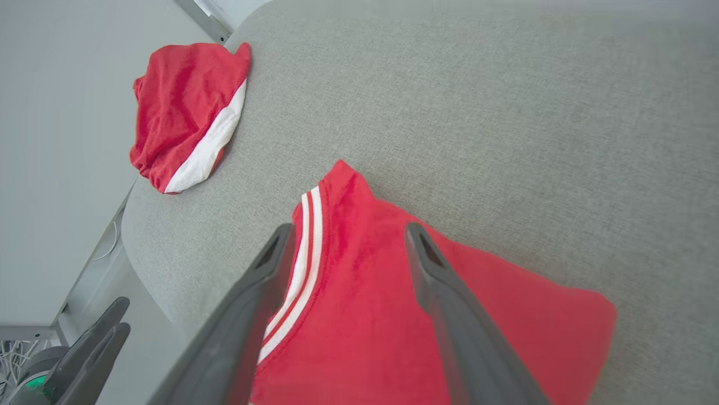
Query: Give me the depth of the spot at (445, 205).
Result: 20 cm
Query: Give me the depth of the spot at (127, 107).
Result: 82 cm
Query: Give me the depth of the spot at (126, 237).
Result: 40 cm
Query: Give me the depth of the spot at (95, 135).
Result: 78 cm
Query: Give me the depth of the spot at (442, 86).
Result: 24 cm
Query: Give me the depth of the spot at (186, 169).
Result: 31 cm
